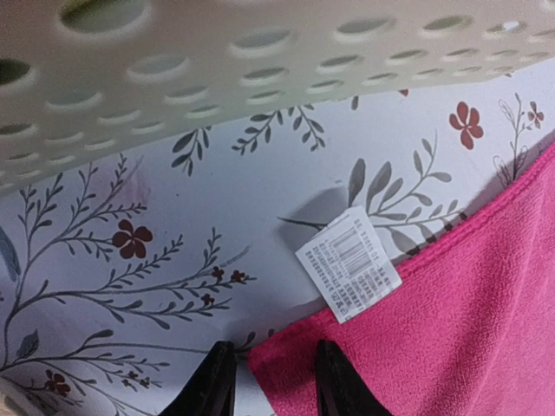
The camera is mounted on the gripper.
<question>Estimate how far from the lens pixel (x=356, y=195) is.</question>
<answer>9.3 centimeters</answer>
<question>Estimate how far from the lens the perforated basket @ (x=260, y=69) is.</question>
<answer>4.7 centimeters</answer>
<question>Estimate how far from the lens the white tag @ (x=349, y=276) is.</question>
<answer>9.4 centimeters</answer>
